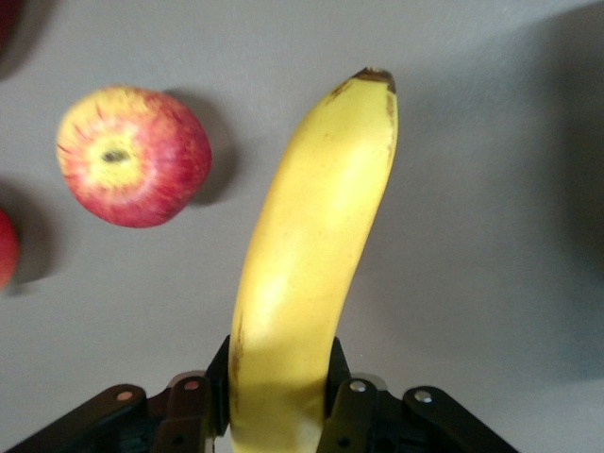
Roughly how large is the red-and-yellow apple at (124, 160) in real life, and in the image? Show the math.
Real size ≈ 7.3 cm
Opposite edges: (81, 204), (181, 103)
Apparent size = √((181 − 81)² + (204 − 103)²) = 142 px
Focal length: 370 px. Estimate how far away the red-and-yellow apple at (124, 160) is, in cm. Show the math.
Distance = focal length × real size ÷ apparent size = 370 × 7.3 ÷ 142 = 19.0 cm
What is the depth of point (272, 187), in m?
0.12
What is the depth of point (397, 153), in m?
0.23
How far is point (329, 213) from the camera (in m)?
0.11
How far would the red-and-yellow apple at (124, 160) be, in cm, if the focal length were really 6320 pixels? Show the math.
Distance = focal length × real size ÷ apparent size = 6320 × 7.3 ÷ 142 = 324.9 cm
